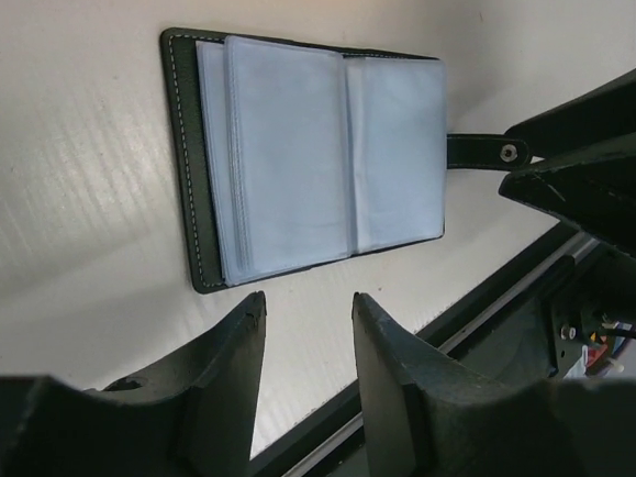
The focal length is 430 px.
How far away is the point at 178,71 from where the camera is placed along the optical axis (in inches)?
6.44

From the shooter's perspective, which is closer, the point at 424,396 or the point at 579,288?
the point at 424,396

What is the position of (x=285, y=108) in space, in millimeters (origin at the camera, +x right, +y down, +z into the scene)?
(-14, -56, 187)

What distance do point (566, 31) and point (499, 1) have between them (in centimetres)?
9.1

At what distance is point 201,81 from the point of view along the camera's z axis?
16.6 cm

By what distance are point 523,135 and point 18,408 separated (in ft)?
0.89

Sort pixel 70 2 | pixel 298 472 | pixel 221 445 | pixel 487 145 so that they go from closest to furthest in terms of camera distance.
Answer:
pixel 221 445, pixel 70 2, pixel 298 472, pixel 487 145

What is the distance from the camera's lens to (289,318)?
0.21 metres

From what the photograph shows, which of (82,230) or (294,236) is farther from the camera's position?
(294,236)

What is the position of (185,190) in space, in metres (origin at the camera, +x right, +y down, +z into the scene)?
(-0.052, -0.019, 0.169)

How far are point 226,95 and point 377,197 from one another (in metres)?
0.09

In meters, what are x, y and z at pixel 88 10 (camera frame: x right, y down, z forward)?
(-0.078, -0.078, 0.147)

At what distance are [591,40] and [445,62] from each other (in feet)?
0.63

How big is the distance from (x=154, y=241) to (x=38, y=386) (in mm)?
138

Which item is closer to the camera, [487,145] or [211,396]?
[211,396]

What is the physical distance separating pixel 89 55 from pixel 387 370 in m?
0.14

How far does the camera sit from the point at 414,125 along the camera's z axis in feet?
0.79

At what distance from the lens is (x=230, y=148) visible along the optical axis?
0.17 m

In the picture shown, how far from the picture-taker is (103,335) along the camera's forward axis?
0.16 metres

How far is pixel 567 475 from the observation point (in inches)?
1.25

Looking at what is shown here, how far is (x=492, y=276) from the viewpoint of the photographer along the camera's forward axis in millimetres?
311

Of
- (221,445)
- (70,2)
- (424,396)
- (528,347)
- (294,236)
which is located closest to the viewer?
(424,396)

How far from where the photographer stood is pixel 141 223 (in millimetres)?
163
